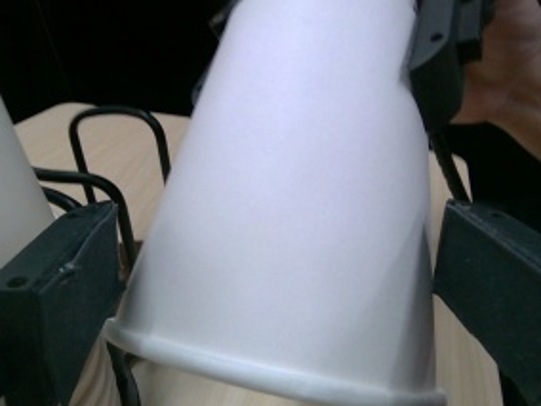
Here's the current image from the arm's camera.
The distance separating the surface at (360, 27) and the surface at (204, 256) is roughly six centimetres.
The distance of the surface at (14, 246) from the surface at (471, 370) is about twenty-six centimetres.
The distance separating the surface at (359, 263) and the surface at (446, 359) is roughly twenty-three centimetres.
